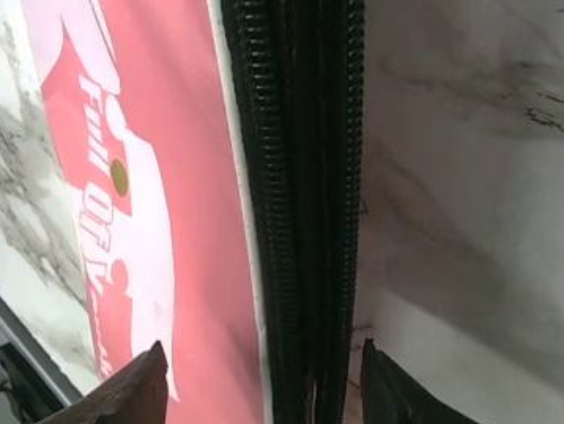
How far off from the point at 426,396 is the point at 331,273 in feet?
0.12

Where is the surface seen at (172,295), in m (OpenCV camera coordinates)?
(-0.034, 0.026, 0.189)

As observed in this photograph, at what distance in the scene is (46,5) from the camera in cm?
20.6

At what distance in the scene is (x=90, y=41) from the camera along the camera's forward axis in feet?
0.61

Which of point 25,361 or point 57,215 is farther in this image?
point 25,361

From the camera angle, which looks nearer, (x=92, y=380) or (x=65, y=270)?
(x=65, y=270)

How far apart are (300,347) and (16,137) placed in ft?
0.75

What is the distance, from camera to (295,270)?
5.08 inches

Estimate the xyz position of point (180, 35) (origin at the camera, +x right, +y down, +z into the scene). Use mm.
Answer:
(-24, -41, 151)

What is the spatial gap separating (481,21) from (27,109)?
0.740ft

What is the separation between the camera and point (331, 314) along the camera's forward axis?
138 millimetres

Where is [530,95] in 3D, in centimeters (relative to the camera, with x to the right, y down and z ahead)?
(4.9, -2.3, 12.3)

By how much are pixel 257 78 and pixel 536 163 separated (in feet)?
0.20

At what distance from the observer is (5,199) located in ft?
1.16

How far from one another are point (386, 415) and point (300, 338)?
3.5 centimetres

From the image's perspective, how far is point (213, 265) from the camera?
16.8 centimetres

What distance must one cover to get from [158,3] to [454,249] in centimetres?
9.2

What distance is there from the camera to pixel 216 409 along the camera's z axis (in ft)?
0.64

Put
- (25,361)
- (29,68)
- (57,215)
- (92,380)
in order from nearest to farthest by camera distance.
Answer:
1. (29,68)
2. (57,215)
3. (92,380)
4. (25,361)

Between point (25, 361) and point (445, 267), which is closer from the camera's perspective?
point (445, 267)

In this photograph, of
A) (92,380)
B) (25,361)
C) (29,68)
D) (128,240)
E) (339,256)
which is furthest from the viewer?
(25,361)

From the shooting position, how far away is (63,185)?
0.949 feet

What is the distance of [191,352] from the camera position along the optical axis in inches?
7.56
